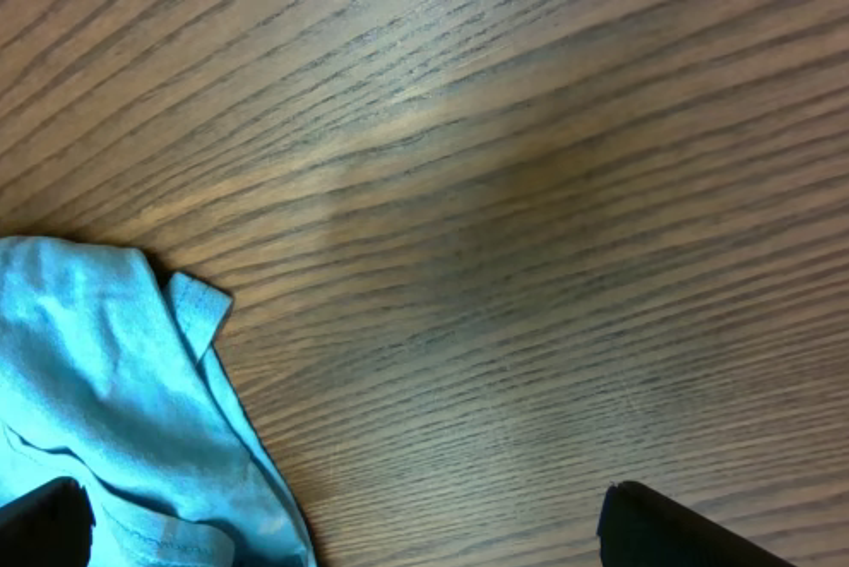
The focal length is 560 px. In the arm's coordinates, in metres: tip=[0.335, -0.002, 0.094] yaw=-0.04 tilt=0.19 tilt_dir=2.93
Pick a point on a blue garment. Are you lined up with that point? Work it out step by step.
Blue garment: at (19, 370)
Going straight down, the gripper lands at: (401, 295)
Offset right in the image ≈ -0.117 m
Offset up in the image ≈ -0.020 m
Image right, in the arm's axes = (cos(yaw), sin(yaw)) = (cos(-0.04), sin(-0.04)) = (0.999, -0.040)
Image up, in the arm's axes = (-sin(yaw), cos(yaw)) = (0.040, 0.999)
Move = offset right * image right + offset up * image up = -0.117 * (0.999, -0.040) + (-0.020) * (0.040, 0.999) = (-0.118, -0.015) m
New position = tip + move = (0.335, -0.002) + (-0.118, -0.015) = (0.217, -0.017) m
Distance to move = sqrt((-0.118)^2 + (-0.015)^2) = 0.119 m
Lined up (within 0.02 m)? 0.119 >= 0.02, so no
